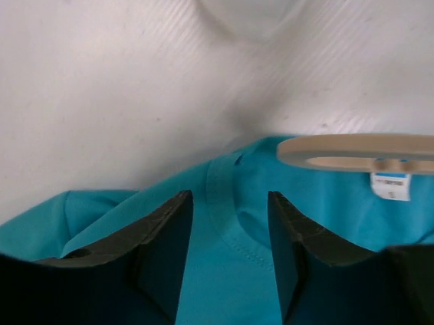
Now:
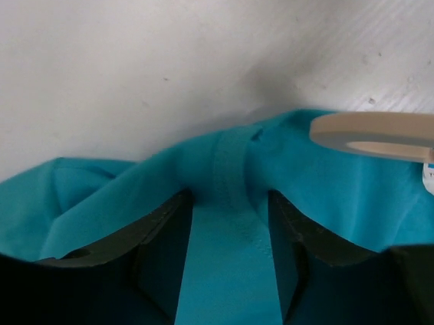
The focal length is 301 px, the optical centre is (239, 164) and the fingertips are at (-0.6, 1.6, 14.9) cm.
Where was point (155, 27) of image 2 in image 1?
[147, 79]
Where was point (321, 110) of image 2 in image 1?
[286, 136]
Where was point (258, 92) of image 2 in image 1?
[233, 125]
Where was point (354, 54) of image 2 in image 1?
[307, 90]
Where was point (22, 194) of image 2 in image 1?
[37, 225]
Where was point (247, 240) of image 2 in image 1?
[236, 250]
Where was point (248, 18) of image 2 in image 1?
[221, 68]
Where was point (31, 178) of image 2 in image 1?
[46, 209]
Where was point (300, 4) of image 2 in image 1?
[261, 56]
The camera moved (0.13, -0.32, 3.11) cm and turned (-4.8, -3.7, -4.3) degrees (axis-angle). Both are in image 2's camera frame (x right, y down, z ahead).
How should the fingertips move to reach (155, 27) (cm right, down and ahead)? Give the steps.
Same point in image 1: (147, 79)
Lens distortion: small
With the camera's turn undone = (147, 79) rotated by (4.8, 3.7, 4.3) degrees = (173, 47)
Disparity in y = 47 - 27 = 20 px
Pixels from centre = 47 - 164 = -117 px
Depth = (focal length × move down - pixels from centre × move ahead) / disparity = (301 × (-0.32) - (-117) × 3.11) / 20 = (-96.32 - (-363.87)) / 20 = 267.55 / 20 = 13.4 cm
Right of the camera = (x - centre x) × depth / focal length = (155 - 239) × 13.4 / 301 = -3.7 cm
Down from the camera = (y - centre y) × depth / focal length = (27 - 164) × 13.4 / 301 = -6.1 cm
Offset = (right, down, depth) - fingertips = (-3.7, -6.1, 13.4) - (-0.6, 1.6, 14.9) = (-3.1, -7.7, -1.5) cm
Would the fingertips close on that exact spot? no
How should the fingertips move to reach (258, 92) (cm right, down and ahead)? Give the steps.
Same point in image 1: (233, 125)
Lens distortion: small
With the camera's turn undone = (233, 125) rotated by (4.8, 3.7, 4.3) degrees = (256, 99)
Disparity in y = 99 - 92 = 7 px, too small to triangulate
Depth by eye ≈ 14.2 cm
Right of the camera = (x - centre x) × depth / focal length = (258 - 239) × 14.2 / 301 = 0.9 cm
Down from the camera = (y - centre y) × depth / focal length = (92 - 164) × 14.2 / 301 = -3.4 cm
Offset = (right, down, depth) - fingertips = (0.9, -3.4, 14.2) - (-0.6, 1.6, 14.9) = (1.5, -5.0, -0.7) cm
Would the fingertips close on that exact spot? no
